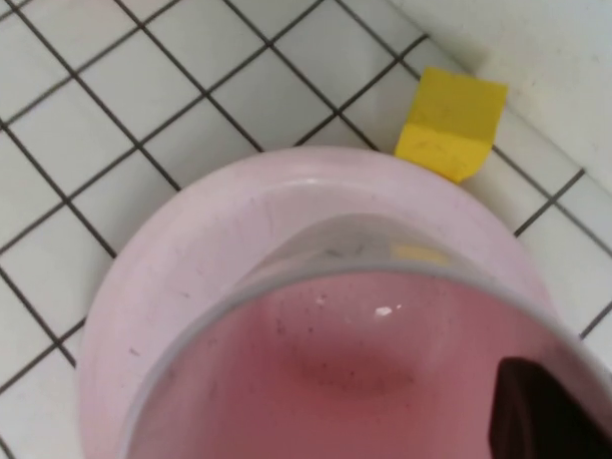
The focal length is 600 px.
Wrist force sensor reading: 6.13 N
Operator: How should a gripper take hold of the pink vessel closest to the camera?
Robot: Pinch its rim gently and keep it level so that it doesn't tip or slip.
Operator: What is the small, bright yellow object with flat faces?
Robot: It is a small yellow block.
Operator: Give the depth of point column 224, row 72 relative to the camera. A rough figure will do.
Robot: about 34 cm
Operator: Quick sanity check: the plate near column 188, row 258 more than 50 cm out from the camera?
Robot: nope
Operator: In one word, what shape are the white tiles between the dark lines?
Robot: Square
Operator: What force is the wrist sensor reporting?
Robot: The wrist sensor is reporting a force of 6.13 N.
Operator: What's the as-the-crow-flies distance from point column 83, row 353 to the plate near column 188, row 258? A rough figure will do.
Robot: about 7 cm
